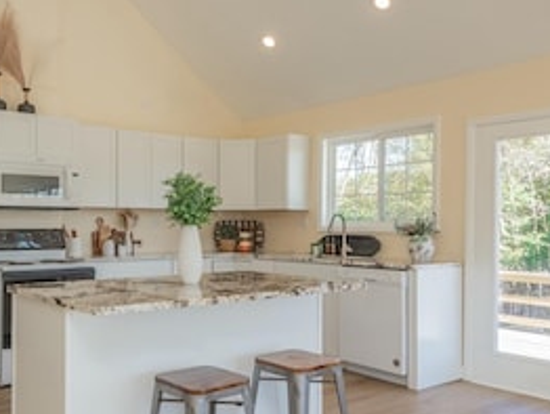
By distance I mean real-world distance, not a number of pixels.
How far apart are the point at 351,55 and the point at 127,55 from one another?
2192 millimetres

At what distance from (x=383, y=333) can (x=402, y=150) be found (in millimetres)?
1647

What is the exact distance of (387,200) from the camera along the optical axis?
5637 millimetres

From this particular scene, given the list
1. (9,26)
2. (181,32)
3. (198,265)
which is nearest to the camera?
(198,265)

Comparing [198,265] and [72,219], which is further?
[72,219]

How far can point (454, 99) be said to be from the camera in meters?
5.10

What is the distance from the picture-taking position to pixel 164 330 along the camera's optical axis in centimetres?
274

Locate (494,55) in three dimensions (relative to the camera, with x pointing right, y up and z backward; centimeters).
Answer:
(156, 109, -476)

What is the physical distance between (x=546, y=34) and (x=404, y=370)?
256cm

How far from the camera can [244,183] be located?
20.7 ft

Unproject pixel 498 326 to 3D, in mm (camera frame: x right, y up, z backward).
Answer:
(1648, -920, -4831)

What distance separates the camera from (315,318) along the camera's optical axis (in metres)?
3.44

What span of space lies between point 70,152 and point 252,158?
6.51 feet

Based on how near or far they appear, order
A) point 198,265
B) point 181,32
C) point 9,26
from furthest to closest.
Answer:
point 181,32 > point 9,26 > point 198,265

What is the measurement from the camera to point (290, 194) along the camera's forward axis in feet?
20.0

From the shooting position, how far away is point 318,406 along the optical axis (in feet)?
11.7

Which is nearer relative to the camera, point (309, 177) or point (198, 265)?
point (198, 265)

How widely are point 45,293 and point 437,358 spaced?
130 inches

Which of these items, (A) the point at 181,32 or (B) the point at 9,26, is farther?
(A) the point at 181,32

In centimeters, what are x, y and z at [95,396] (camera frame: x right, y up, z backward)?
(-78, -82, -249)

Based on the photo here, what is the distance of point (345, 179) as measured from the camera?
19.8 feet

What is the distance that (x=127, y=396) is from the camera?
2.59 m

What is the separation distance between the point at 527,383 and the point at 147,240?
3611 mm
